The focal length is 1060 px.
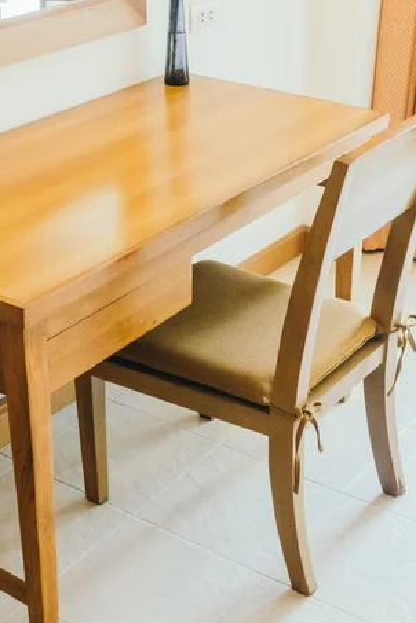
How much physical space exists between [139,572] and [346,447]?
0.59 meters

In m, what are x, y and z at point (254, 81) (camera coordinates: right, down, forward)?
(0.12, -0.60, 2.76)

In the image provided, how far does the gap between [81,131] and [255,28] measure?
0.87 m

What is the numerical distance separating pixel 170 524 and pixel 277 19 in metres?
1.40

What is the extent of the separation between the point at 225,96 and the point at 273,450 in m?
0.82

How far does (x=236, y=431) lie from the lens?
2.37m

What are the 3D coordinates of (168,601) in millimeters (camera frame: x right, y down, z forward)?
(-69, 511, 1883)

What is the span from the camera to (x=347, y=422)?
240 cm

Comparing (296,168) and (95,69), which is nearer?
(296,168)

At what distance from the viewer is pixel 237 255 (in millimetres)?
2925

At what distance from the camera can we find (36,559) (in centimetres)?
162

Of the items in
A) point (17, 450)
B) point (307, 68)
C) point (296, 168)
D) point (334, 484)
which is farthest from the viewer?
point (307, 68)

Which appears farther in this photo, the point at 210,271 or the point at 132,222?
the point at 210,271

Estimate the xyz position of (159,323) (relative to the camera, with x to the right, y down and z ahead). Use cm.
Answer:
(-8, 2, 169)

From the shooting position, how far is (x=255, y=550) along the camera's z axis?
6.57ft

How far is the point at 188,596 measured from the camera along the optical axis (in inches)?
74.6

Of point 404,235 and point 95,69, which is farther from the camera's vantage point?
point 95,69

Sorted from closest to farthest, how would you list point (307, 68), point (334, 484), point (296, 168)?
1. point (296, 168)
2. point (334, 484)
3. point (307, 68)

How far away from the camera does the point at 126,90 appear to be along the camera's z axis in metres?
2.26

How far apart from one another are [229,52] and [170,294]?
45.2 inches

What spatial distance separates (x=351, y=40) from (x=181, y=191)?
4.53ft

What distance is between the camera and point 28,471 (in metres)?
1.54

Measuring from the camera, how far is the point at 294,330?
1.67 m
